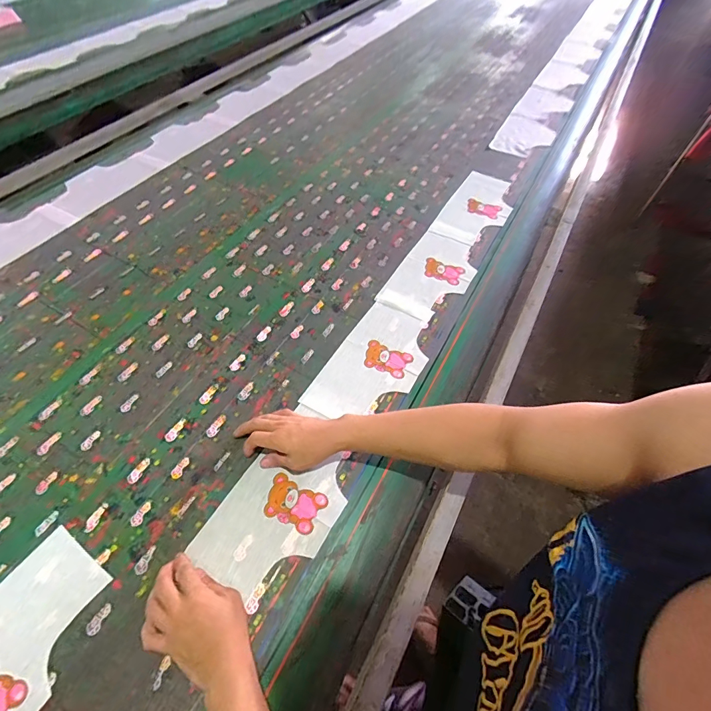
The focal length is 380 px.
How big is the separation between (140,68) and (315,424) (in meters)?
1.90

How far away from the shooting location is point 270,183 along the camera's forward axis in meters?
1.00

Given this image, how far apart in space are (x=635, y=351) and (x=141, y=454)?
1997 millimetres

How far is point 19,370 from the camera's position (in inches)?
26.15

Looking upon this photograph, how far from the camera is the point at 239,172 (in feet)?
3.37

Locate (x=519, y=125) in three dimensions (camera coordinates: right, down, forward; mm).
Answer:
(511, -718, 1200)

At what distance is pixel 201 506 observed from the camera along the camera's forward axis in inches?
21.62

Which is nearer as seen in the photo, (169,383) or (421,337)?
(169,383)

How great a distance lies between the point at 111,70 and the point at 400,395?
1.77m

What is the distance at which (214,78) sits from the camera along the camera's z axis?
54.68 inches

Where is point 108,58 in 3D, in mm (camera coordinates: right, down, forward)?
(-951, -1143, 1483)

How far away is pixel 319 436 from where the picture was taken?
0.55m

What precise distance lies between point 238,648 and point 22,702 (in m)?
0.25

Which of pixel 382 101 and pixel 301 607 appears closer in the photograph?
pixel 301 607

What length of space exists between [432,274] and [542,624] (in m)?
0.64

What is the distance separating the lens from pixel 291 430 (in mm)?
562

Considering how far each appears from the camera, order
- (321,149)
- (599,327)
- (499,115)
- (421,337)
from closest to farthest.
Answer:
1. (421,337)
2. (321,149)
3. (499,115)
4. (599,327)

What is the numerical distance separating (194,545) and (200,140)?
1.08 metres

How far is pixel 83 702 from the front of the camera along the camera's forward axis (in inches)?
16.97

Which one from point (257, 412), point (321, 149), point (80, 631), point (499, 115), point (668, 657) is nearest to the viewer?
point (668, 657)

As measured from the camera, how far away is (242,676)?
0.40 metres

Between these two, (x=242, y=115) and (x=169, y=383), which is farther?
(x=242, y=115)

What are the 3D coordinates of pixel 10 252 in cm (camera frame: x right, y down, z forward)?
(-74.4, -22.3, 83.0)
